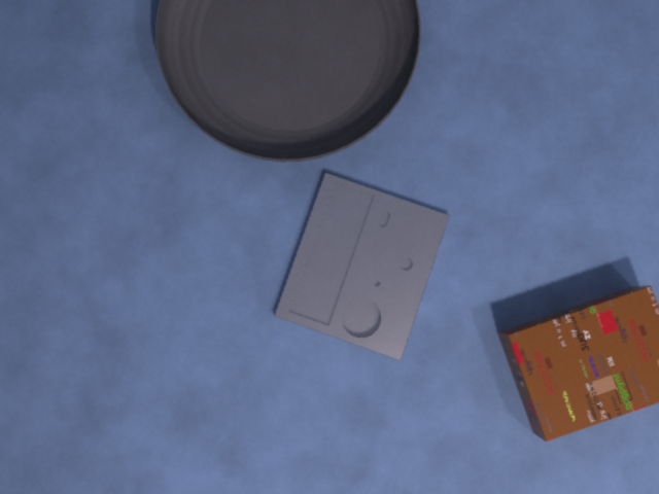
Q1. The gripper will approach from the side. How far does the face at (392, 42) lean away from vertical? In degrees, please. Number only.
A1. 68

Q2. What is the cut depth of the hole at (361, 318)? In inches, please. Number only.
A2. 0.3

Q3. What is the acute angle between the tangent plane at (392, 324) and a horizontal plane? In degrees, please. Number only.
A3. 0

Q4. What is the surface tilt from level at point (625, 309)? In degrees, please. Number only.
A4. 0

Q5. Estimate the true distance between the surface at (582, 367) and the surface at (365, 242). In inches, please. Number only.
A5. 9.6

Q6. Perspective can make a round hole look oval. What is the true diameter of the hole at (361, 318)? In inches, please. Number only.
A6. 1.6

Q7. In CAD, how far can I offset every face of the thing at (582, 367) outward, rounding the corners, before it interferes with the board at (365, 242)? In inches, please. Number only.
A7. 3.4

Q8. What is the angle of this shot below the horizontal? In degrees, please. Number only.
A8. 85

